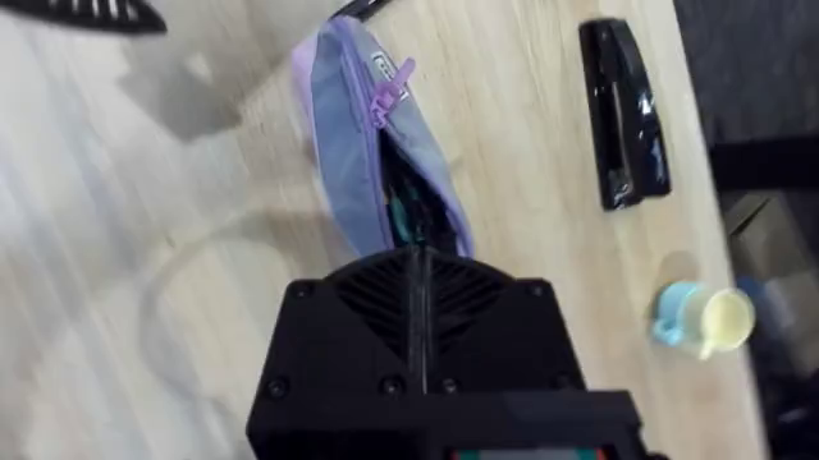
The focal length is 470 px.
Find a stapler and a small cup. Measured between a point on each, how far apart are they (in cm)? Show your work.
Stapler: at (630, 146), depth ≈ 43.0 cm
Small cup: at (707, 318), depth ≈ 43.9 cm
Offset across the image ≈ 17.8 cm
Depth offset = 43.9 − 43.0 = 0.9 cm
Straight-line distance = √(offset across the image² + depth offset²) = √(17.8² + 0.9²) = 17.8 cm
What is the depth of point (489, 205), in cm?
44.3
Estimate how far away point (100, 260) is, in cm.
36.0
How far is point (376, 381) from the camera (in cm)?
11.4
